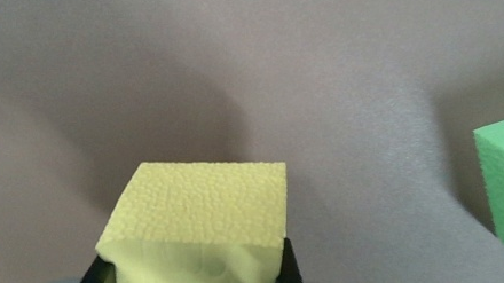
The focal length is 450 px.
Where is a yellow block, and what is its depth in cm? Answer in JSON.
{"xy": [191, 240], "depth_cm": 12.8}
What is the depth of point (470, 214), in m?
0.220
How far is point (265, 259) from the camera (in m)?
0.126
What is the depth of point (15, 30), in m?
0.213
